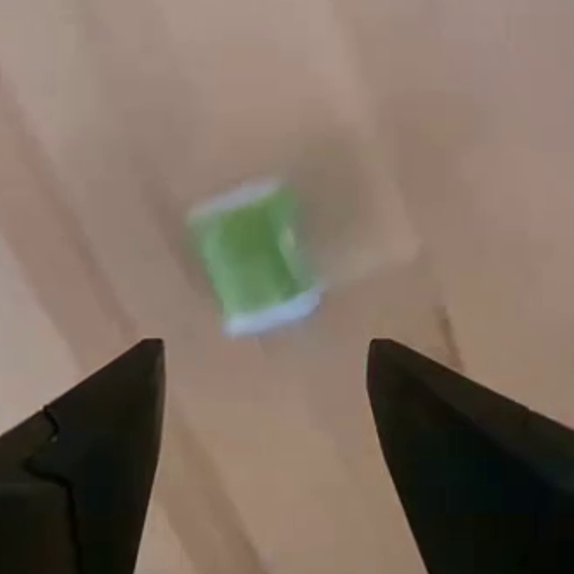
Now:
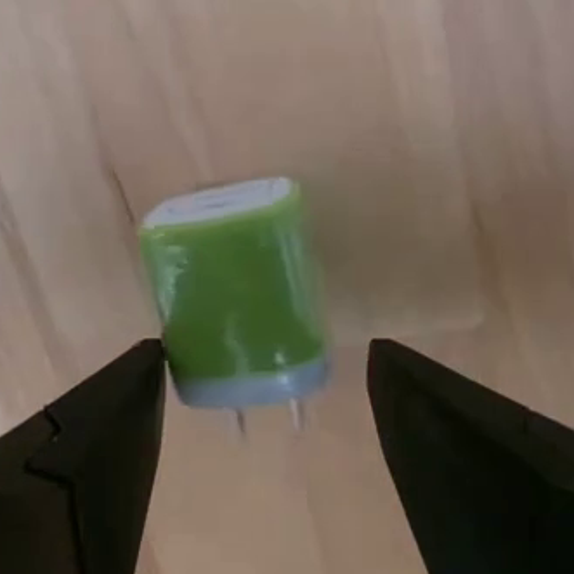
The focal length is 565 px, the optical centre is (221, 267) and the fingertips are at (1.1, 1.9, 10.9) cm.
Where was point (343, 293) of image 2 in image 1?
[319, 240]
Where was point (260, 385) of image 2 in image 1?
[273, 316]
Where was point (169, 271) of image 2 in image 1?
[203, 252]
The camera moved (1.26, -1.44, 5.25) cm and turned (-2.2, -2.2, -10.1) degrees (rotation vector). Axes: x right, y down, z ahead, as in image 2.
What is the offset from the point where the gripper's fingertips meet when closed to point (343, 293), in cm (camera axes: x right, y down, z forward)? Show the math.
Match in image 1: (319, 240)
Lens distortion: small
Without the rotation = (319, 240) rotated by (2.2, 2.2, 10.1) degrees = (347, 238)
Shift in y = 238 - 293 = -55 px
Pixels from centre = 238 - 267 = -29 px
Depth = (focal length · move down - pixels from centre · move ahead) / shift = (565 · (-1.44) - (-29) · 5.25) / (-55) = (-813.6 - (-152.25)) / (-55) = -661.35 / (-55) = 12.0 cm
Right of the camera = (x - centre x) · depth / focal length = (343 - 221) · 12.0 / 565 = 2.6 cm
Down from the camera = (y - centre y) · depth / focal length = (293 - 267) · 12.0 / 565 = 0.6 cm
Offset = (right, down, depth) - fingertips = (2.6, 0.6, 12.0) - (1.1, 1.9, 10.9) = (1.5, -1.3, 1.1) cm
Between the fingers? maybe
